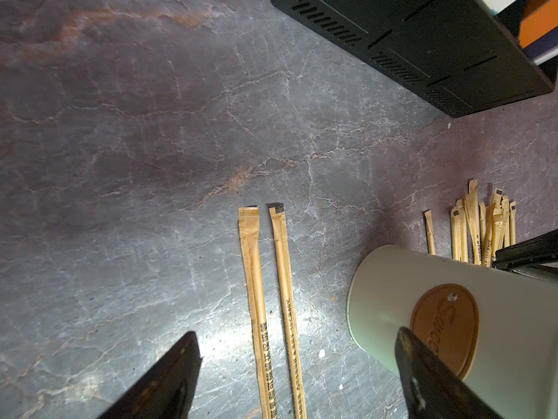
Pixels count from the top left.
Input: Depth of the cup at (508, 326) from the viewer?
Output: It's 0.119 metres away.
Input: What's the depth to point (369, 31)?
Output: Approximately 0.180 metres.
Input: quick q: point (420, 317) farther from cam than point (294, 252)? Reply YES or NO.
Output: NO.
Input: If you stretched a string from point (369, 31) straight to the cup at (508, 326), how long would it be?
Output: That's roughly 0.208 metres.
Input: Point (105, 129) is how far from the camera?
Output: Point (105, 129) sits about 0.141 metres away.
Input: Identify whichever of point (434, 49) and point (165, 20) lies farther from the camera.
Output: That's point (434, 49).
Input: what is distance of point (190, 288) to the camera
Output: Looks like 0.163 metres.
